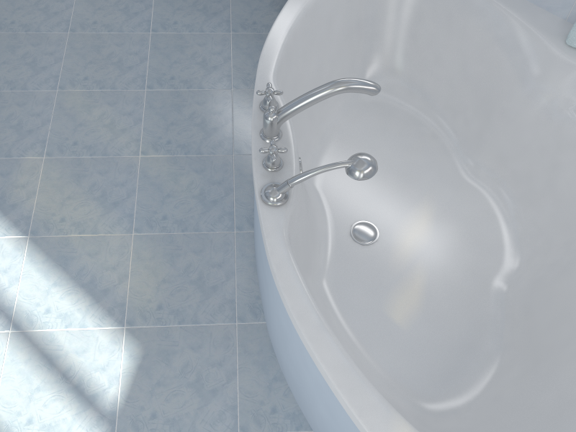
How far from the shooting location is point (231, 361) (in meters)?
1.86

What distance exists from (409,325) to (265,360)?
0.45 meters

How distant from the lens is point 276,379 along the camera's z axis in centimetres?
184

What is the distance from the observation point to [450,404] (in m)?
1.79

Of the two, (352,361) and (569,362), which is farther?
(569,362)

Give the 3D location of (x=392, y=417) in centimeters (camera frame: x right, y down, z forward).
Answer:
(22, 42, 134)

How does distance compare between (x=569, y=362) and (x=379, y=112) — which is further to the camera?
(x=379, y=112)

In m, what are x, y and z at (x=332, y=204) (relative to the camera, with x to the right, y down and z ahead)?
(0.15, -0.04, 2.17)

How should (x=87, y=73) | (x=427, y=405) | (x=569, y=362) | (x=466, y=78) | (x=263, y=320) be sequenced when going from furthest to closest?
(x=87, y=73) > (x=466, y=78) > (x=263, y=320) > (x=427, y=405) > (x=569, y=362)

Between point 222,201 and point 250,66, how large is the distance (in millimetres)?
677

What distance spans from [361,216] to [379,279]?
25 centimetres

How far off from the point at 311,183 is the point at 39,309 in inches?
38.0

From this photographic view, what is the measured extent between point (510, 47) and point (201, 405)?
1.52 metres

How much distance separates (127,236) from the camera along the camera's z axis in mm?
2088

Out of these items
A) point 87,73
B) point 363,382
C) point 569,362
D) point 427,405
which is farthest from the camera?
point 87,73

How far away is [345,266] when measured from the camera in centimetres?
204

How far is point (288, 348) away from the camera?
1.67m

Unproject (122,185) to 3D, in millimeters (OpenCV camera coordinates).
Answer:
(-572, -105, 2204)

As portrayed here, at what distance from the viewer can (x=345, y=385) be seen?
1.37 meters

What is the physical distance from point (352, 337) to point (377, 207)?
0.50 m

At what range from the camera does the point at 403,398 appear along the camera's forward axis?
1792mm

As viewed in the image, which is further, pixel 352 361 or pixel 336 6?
pixel 336 6

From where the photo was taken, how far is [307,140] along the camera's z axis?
7.44ft
